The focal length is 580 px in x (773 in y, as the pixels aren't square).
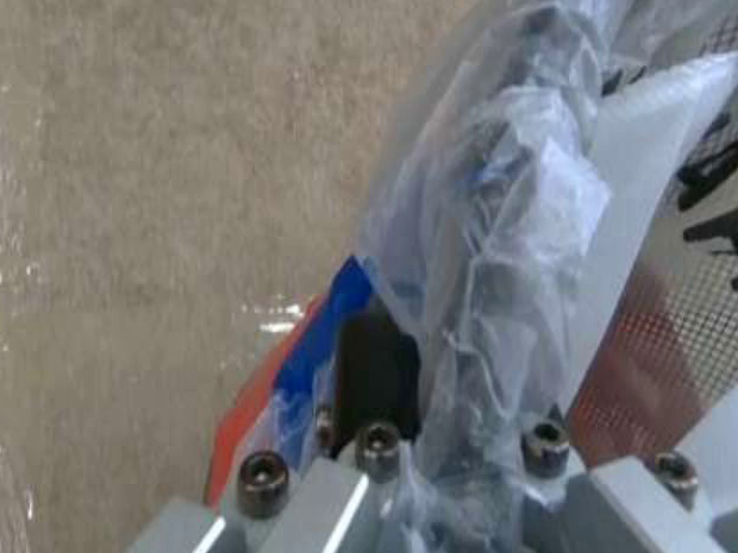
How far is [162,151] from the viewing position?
46.3cm

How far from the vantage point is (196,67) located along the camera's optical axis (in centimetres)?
50.1

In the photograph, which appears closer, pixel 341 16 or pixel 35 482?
pixel 35 482

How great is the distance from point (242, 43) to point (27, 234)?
219 mm

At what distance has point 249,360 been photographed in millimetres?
434

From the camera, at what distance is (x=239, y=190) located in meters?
0.477

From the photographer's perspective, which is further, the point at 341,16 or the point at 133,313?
the point at 341,16

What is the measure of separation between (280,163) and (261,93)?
55 mm

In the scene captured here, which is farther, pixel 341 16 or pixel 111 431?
pixel 341 16

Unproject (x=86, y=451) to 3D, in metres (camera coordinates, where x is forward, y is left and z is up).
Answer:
(0.376, 0.185, -0.086)

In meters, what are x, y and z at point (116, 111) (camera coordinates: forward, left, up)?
(0.461, 0.200, 0.098)

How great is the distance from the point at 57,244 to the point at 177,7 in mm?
197

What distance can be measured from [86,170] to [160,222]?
6.1cm

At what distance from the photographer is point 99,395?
39.0 cm

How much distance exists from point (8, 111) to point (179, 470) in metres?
0.238

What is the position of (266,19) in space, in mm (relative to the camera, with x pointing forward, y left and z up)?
(544, 95, 178)

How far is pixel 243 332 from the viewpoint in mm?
439

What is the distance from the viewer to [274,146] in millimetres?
502

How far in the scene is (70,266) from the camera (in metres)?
0.410

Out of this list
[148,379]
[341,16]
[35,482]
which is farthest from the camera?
[341,16]

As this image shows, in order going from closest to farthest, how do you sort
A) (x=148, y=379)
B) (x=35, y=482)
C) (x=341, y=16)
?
(x=35, y=482), (x=148, y=379), (x=341, y=16)

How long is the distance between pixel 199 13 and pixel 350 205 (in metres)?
0.186

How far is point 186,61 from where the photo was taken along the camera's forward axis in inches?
19.63
